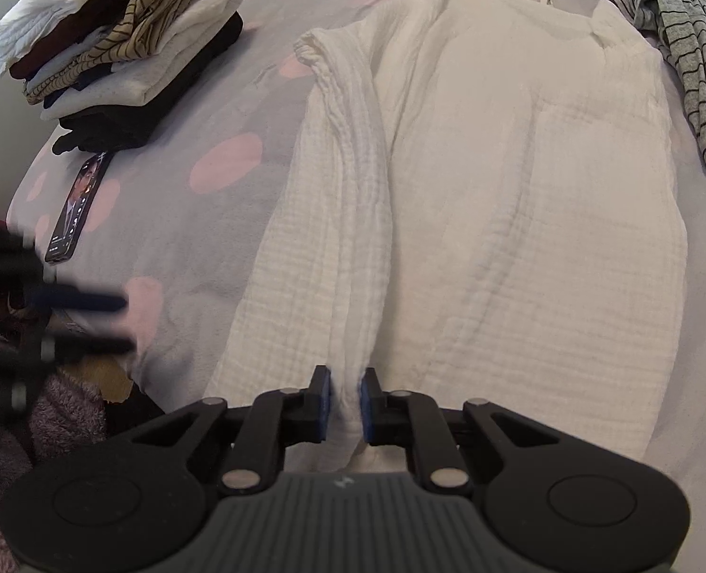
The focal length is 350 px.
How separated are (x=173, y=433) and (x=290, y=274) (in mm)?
114

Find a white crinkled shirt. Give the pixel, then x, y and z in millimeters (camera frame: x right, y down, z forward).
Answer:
(518,210), at (100, -46, 196)

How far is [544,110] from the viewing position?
22.4cm

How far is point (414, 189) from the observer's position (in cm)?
22.4

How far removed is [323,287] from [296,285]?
0.049 feet

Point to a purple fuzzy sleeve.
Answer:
(45, 423)

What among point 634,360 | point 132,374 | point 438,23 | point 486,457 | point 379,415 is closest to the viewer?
point 486,457

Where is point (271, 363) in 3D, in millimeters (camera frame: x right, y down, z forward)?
(-38, 36, 161)

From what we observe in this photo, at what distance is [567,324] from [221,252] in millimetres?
227

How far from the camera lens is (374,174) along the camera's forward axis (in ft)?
0.580

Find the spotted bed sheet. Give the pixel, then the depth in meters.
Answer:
(210, 239), 0.255 meters

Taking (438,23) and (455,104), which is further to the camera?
(438,23)

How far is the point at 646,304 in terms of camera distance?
0.463 ft

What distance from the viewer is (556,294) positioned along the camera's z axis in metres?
0.162

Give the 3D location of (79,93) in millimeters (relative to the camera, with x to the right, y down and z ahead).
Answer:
(-327, -235, 284)

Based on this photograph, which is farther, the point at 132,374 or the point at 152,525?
the point at 132,374

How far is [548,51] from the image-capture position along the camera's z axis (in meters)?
0.253

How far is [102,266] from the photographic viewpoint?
28.9cm

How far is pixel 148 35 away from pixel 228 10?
0.455 feet

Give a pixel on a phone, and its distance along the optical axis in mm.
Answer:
[75, 210], 337 mm

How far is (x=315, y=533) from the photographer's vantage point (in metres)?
0.045
